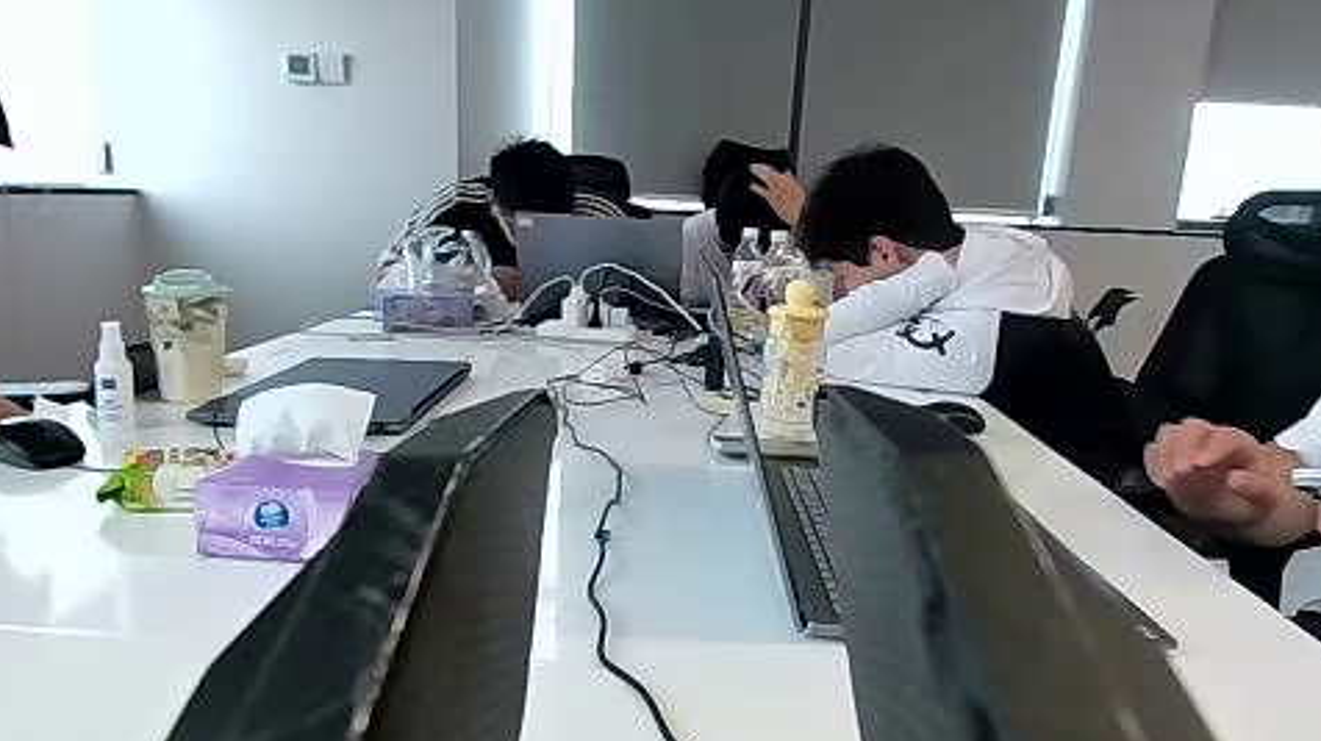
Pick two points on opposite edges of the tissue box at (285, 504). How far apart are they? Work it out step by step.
Real size ≈ 7.3 cm
Endpoints: (285, 461), (287, 558)
Size in pixels = sqrt((287 - 285)^2 + (558 - 461)^2) = 97 px
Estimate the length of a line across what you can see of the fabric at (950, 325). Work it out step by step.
Real size ≈ 22.7 cm
Endpoints: (917, 261), (983, 390)
Size in pixels = sqrt((983 - 917)^2 + (390 - 261)^2) = 145 px
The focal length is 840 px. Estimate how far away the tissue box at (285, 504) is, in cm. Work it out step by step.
Depth = focal length * real size / size in pixels = 840 * 7.3 / 97 = 63.2 cm
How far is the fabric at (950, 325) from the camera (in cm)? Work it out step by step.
Depth = focal length * real size / size in pixels = 840 * 22.7 / 145 = 131.5 cm
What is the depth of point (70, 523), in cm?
70.6
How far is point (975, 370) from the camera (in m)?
1.321
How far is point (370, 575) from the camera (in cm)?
6.3
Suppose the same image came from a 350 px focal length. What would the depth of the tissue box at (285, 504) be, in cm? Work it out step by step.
Depth = focal length * real size / size in pixels = 350 * 7.3 / 97 = 26.3 cm
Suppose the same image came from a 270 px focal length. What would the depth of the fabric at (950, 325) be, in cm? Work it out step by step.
Depth = focal length * real size / size in pixels = 270 * 22.7 / 145 = 42.3 cm
